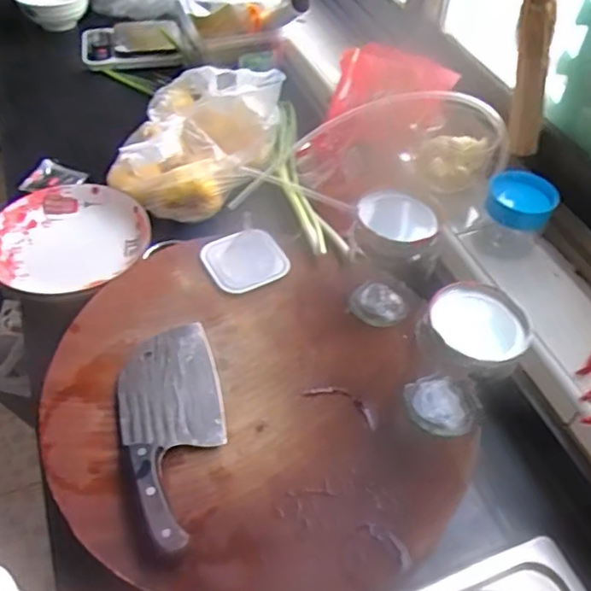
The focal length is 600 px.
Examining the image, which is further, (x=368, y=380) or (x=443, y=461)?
(x=368, y=380)

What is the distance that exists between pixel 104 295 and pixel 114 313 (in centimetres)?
3.8

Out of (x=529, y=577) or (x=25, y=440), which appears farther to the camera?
(x=25, y=440)

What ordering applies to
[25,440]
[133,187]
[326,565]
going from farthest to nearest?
[25,440], [133,187], [326,565]

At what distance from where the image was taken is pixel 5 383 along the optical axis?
2.866 ft

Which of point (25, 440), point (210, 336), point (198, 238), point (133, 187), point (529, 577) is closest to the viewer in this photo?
point (529, 577)

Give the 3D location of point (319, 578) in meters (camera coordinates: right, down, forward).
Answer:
(0.021, 0.241, 0.507)

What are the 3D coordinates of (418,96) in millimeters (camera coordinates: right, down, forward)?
(163, -261, 786)

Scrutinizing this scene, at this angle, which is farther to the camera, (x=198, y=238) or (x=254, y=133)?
(x=254, y=133)

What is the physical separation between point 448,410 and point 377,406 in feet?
0.233

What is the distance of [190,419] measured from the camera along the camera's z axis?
0.585 m

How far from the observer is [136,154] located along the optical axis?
81.0cm

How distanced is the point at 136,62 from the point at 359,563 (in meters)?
1.002

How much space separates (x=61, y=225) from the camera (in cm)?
84.4

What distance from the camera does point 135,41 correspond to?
1216mm

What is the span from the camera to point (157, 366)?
63.3 centimetres

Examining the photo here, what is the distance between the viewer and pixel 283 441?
587mm

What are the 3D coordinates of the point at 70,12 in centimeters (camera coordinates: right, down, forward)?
(-45.8, -57.6, 121.5)

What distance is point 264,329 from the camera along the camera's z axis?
0.677m

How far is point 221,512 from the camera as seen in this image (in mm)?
538

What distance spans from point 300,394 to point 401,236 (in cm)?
19.4

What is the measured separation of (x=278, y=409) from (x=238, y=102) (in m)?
0.442

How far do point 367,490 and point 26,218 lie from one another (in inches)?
23.21
